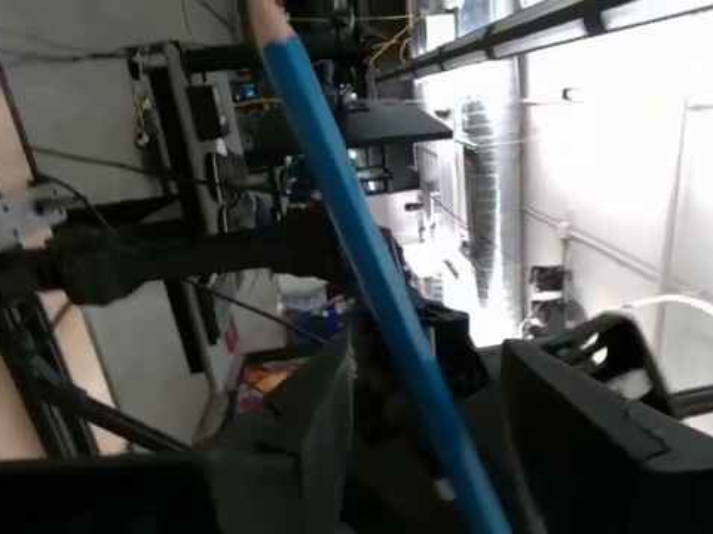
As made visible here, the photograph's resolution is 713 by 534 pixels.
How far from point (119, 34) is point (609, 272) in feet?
12.185

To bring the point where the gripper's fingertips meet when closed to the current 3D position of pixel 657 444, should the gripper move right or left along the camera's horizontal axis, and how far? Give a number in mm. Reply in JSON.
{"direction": "right", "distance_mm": 21}

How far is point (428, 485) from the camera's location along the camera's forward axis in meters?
0.144

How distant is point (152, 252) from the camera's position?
568 mm

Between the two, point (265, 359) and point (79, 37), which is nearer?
point (79, 37)

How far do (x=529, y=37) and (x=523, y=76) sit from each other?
1913mm

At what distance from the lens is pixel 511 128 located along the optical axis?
13.906 ft

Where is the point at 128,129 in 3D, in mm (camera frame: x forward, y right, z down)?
(3157, -1451, -877)

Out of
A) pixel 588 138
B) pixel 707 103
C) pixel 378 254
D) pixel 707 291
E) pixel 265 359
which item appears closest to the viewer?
pixel 378 254

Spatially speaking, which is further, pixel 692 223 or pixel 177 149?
pixel 692 223

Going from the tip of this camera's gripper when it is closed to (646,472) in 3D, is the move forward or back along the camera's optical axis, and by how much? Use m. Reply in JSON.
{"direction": "back", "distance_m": 0.055}

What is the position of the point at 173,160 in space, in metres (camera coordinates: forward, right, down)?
(1.016, -0.376, -0.219)

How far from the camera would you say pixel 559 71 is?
3.540 meters

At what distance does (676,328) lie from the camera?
2.728 m

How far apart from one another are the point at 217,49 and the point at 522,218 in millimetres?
3996

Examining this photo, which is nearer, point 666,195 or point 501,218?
point 666,195

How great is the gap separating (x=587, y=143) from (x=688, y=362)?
1.633 metres

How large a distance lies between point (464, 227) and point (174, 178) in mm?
4245

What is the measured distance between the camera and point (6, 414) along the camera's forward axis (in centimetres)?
56.7

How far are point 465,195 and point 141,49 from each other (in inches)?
160.77

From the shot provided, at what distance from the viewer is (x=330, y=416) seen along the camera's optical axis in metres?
0.075

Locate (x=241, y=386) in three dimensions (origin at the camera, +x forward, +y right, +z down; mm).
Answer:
(4477, -1050, 1100)

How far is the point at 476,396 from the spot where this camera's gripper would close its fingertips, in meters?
0.067

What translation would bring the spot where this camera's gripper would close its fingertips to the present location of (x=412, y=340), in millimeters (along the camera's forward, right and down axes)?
(4, -4, -3)

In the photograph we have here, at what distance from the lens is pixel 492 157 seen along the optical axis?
4328 millimetres

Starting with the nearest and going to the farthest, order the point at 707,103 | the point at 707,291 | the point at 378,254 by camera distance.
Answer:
the point at 378,254
the point at 707,103
the point at 707,291

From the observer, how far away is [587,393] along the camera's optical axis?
0.240ft
